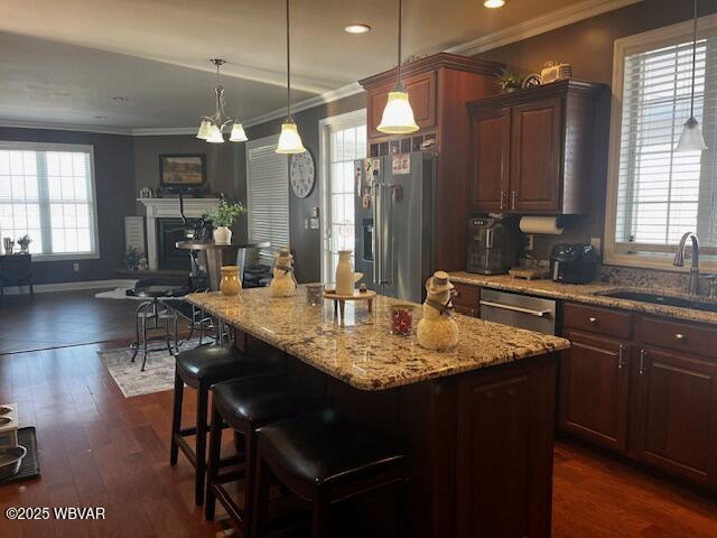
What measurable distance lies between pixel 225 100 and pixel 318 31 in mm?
2840

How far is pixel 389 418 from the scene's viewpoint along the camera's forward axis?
6.61 feet

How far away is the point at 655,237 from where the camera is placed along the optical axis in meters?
3.35

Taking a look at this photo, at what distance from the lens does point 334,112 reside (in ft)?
19.9

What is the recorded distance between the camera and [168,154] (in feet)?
30.2

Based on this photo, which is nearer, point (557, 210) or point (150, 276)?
point (557, 210)

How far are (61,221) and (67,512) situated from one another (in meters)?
7.42

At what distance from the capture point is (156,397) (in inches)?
159

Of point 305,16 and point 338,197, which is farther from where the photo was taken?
point 338,197

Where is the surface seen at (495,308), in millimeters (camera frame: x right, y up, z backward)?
(879, -255, -3535)

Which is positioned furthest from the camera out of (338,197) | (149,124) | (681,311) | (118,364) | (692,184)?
(149,124)

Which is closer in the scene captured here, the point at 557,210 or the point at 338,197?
the point at 557,210

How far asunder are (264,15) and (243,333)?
2.07m

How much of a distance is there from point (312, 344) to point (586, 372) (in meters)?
1.82

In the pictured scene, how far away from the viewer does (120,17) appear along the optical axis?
3.66 meters

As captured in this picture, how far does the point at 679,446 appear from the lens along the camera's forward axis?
266 centimetres

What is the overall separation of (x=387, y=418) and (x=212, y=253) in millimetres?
3363

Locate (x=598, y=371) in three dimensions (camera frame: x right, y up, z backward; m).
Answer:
(1.30, -0.55, -2.99)

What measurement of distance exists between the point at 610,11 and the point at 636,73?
427 mm

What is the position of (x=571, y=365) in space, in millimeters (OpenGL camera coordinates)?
(1208, -549, -3127)

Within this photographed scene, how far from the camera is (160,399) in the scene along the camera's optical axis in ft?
13.1

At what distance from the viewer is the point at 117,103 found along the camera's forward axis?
265 inches

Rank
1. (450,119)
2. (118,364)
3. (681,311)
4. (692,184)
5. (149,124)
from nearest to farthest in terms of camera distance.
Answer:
(681,311) → (692,184) → (450,119) → (118,364) → (149,124)
